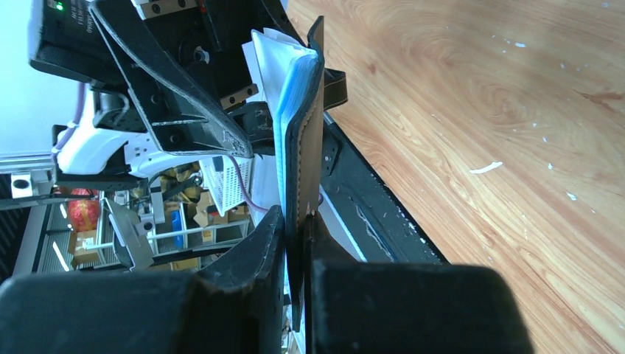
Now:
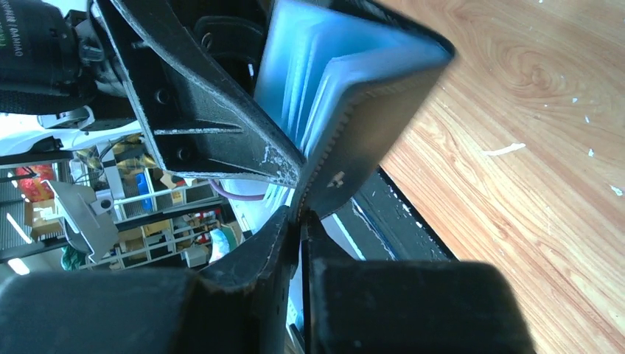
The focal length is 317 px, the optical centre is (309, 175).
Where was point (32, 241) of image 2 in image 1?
[70, 269]
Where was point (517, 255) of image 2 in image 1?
[503, 261]
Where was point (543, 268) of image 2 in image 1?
[524, 271]
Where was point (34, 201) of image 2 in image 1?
[79, 231]
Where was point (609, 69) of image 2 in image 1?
[554, 100]
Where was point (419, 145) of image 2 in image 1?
[421, 169]
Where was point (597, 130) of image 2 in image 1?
[552, 147]
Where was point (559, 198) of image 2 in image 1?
[531, 206]
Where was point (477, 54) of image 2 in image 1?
[463, 92]
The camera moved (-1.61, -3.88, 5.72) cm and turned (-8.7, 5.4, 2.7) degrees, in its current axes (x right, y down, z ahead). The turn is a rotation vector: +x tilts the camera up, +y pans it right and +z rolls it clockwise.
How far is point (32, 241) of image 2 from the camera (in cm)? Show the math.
In image 1: (70, 269)
Lens distortion: small
With the camera's turn undone = (70, 269) rotated by (8.7, -5.4, -2.7) degrees = (34, 236)
Disparity in y = 236 − 241 = -5 px, too small to triangulate
Depth by eye ≈ 388.6 cm
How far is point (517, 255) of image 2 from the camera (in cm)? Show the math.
In image 1: (503, 261)
Lens distortion: small
With the camera's turn undone = (503, 261) rotated by (8.7, -5.4, -2.7) degrees = (462, 200)
Disparity in x = 462 − 517 = -55 px
Pixels from centre = 462 − 309 = 153 px
Depth = (focal length × move right − pixels from centre × move ahead) ÷ disparity = (317 × (-1.61) − 153 × 5.72) ÷ (-55) = (-510.37 − 875.16) ÷ (-55) = -1385.53 ÷ (-55) = 25.2 cm
